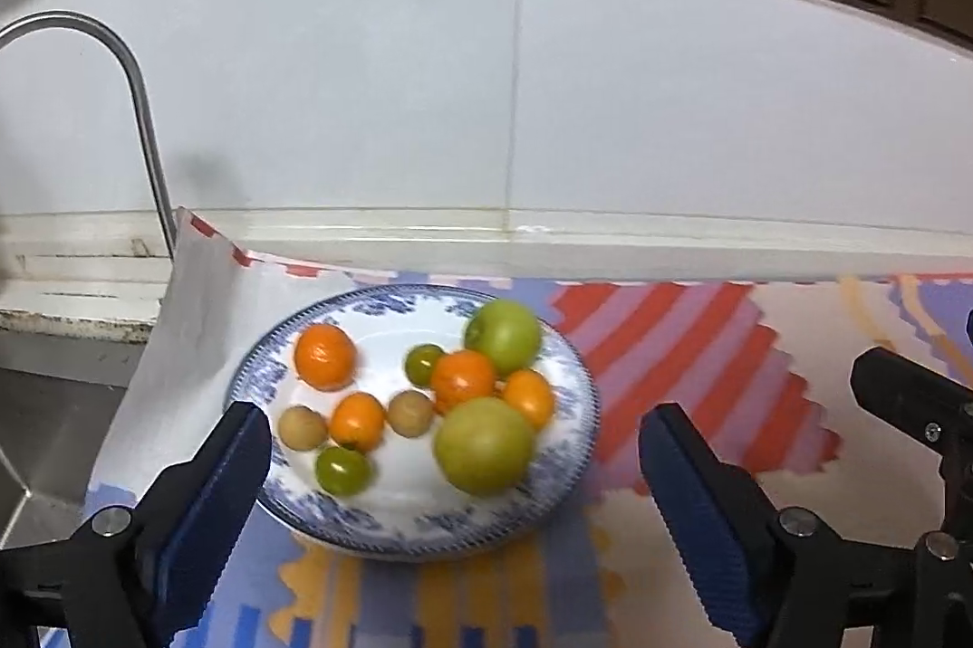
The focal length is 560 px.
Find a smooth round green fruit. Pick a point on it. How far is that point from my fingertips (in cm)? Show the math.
Where the fingertips would meet: at (453, 407), depth ≈ 13.1 cm
Smooth round green fruit: at (484, 445), depth ≈ 25.1 cm
Forward = object depth - fingertip depth = 25.1 - 13.1 = 12.0 cm
Right of the fingertips ≈ 1.4 cm
Down from the fingertips ≈ 5.1 cm
Straight-line distance = √(forward² + right² + down²) = √(12.0² + 1.4² + 5.1²) = 13.1 cm
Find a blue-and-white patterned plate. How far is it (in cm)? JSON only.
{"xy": [408, 515], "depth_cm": 25.2}
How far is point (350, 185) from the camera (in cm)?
40.6
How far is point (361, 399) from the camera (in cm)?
29.3
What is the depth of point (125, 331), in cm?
39.0
